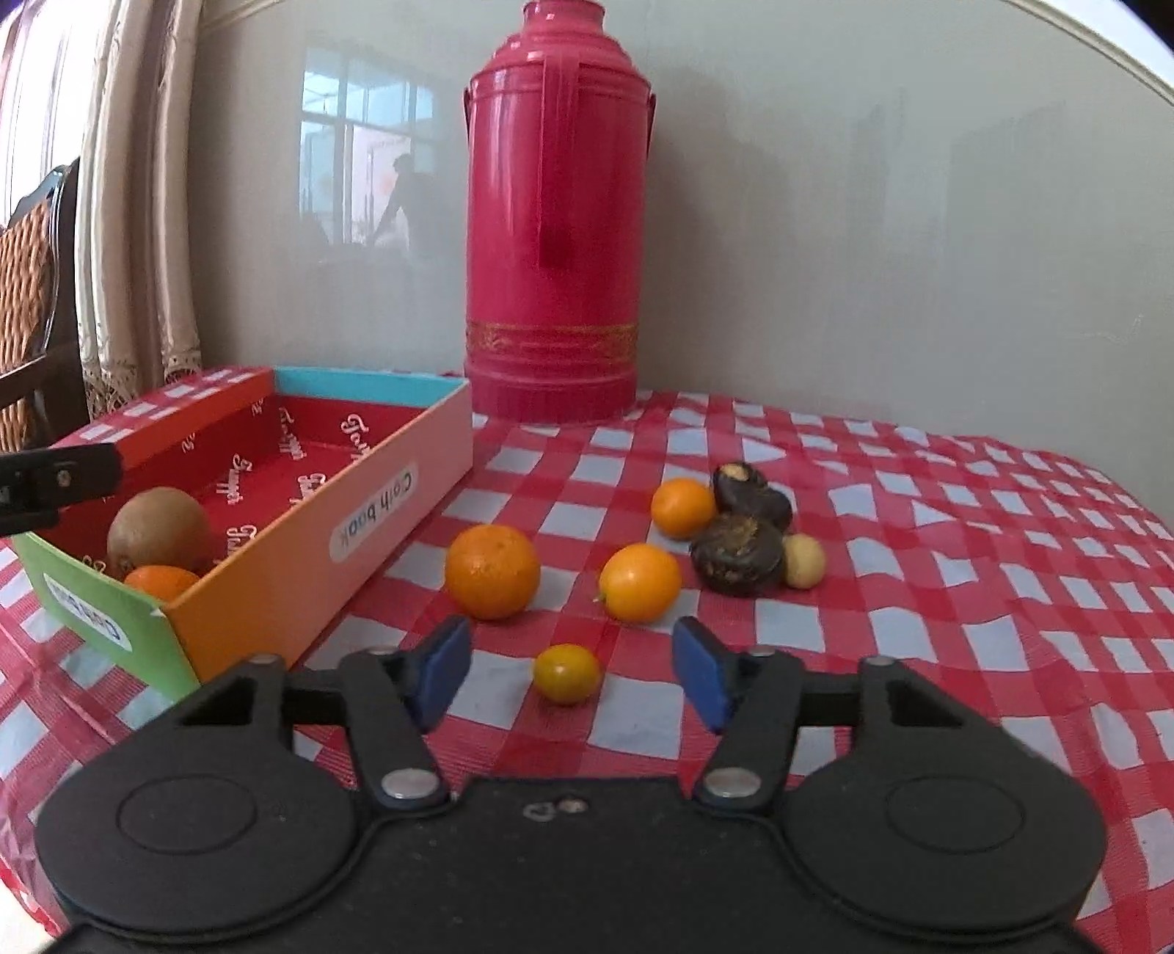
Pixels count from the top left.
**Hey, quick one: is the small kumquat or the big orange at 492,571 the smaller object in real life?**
The small kumquat

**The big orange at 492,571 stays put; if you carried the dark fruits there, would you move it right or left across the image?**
Left

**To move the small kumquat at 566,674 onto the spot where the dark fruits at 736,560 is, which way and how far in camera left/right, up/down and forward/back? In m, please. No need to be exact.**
0.07 metres right, 0.03 metres up, 0.05 metres forward

